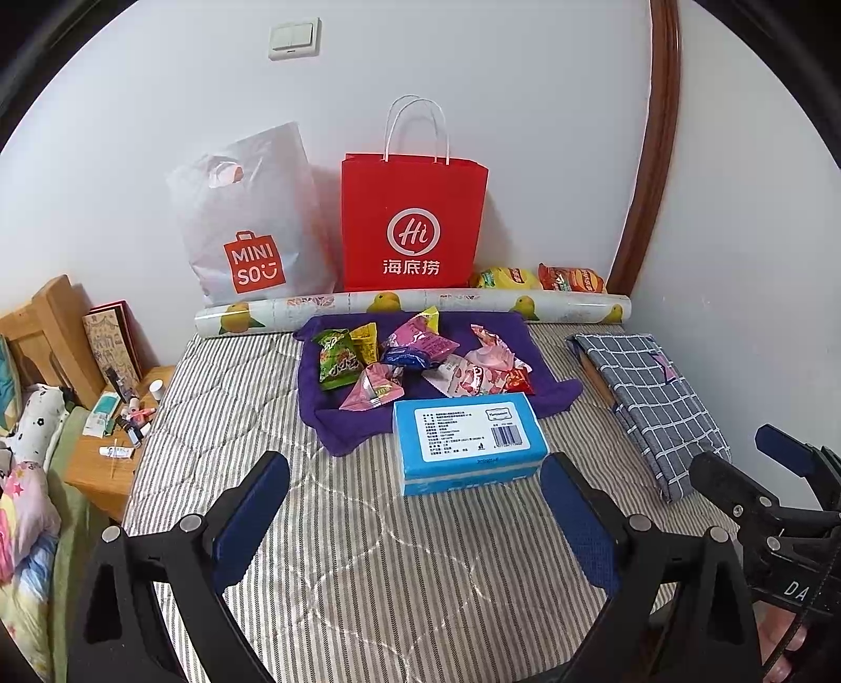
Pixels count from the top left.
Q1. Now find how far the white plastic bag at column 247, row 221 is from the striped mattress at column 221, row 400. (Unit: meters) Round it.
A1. 0.26 m

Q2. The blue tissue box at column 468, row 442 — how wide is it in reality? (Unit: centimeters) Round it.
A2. 10 cm

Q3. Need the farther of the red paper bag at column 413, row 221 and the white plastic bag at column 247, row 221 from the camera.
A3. the red paper bag

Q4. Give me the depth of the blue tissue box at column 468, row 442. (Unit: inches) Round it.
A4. 12 in

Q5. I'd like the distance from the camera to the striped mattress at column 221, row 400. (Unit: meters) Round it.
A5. 0.40 m

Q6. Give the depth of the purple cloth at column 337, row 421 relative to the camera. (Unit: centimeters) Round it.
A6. 35 cm

